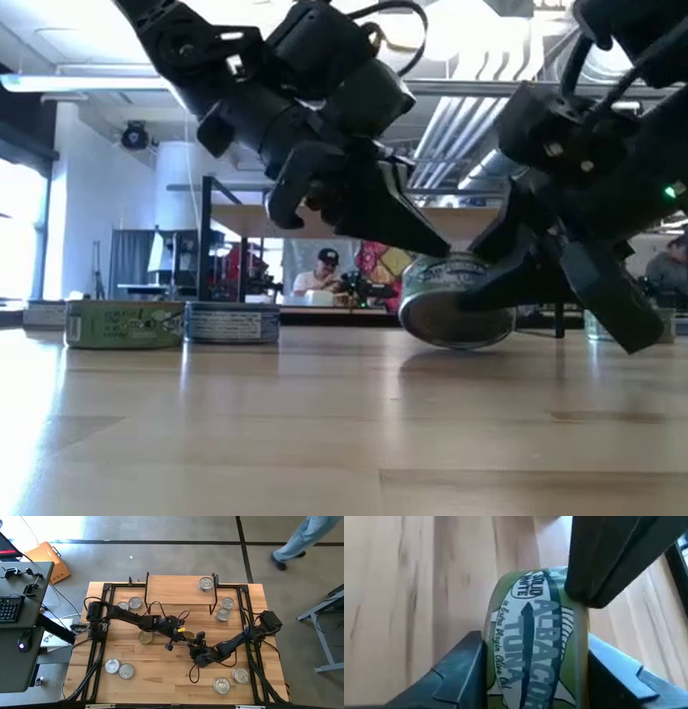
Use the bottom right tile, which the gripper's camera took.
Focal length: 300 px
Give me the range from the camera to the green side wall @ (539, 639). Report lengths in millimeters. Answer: It's 91 mm away.
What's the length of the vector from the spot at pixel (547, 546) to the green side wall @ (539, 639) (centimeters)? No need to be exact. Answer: Estimated: 16 cm.
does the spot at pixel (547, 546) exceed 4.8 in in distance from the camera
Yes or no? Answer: Yes
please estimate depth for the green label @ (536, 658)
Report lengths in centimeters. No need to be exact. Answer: About 9 cm from the camera.
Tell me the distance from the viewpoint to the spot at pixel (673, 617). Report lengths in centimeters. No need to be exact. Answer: The camera is 39 cm from the spot at pixel (673, 617).
